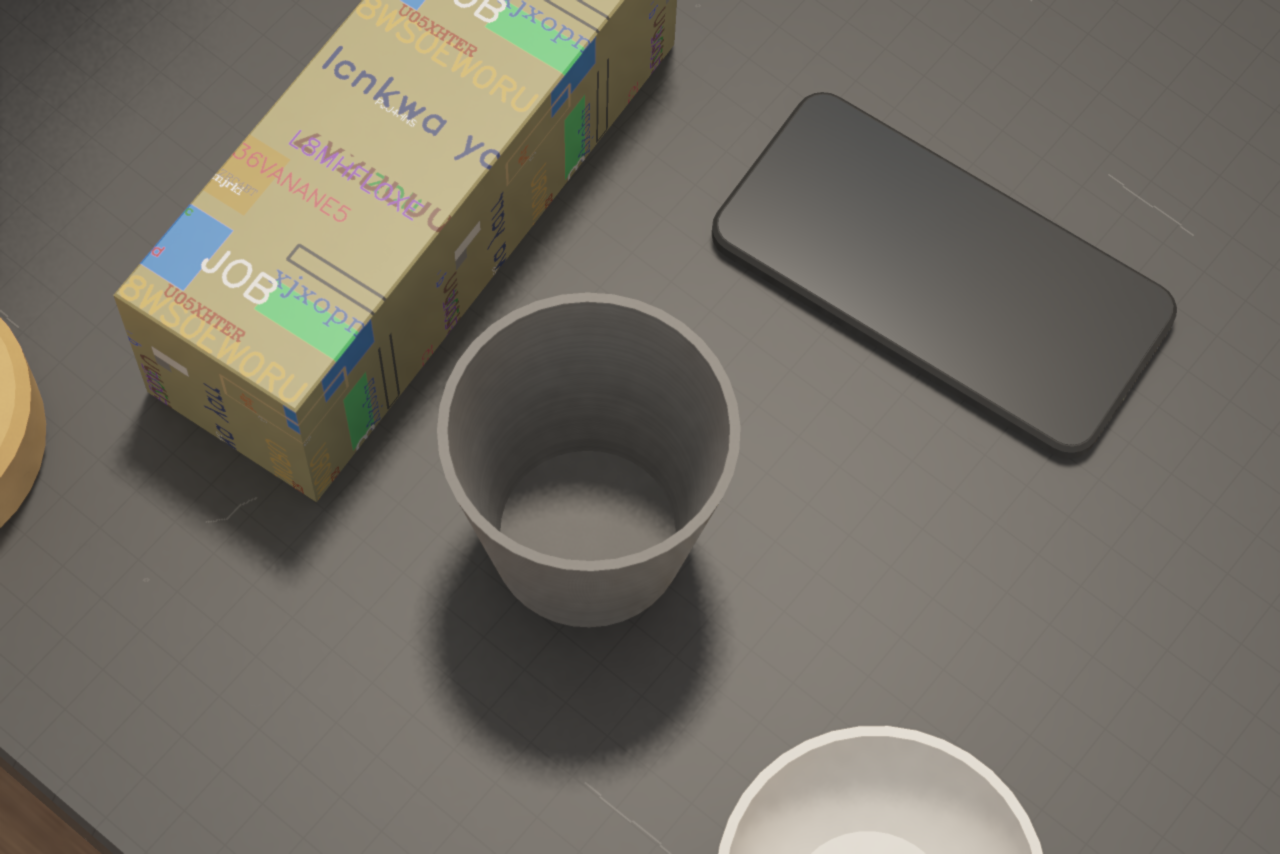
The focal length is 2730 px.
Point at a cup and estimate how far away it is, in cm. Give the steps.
Pixel: (588, 451)
Endpoints: (501, 576), (662, 310)
Apparent size = sqrt((662 - 501)**2 + (576 - 310)**2) = 311 px
Physical size ~ 9.4 cm
Depth = focal length * physical size / apparent size = 2730 * 9.4 / 311 = 82.5 cm
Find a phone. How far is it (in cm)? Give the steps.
Pixel: (945, 274)
Endpoints: (758, 158), (1132, 385)
Apparent size = sqrt((1132 - 758)**2 + (385 - 158)**2) = 437 px
Physical size ~ 14.6 cm
Depth = focal length * physical size / apparent size = 2730 * 14.6 / 437 = 91.2 cm
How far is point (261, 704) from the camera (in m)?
0.845
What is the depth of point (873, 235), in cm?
90.5
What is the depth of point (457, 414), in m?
0.801
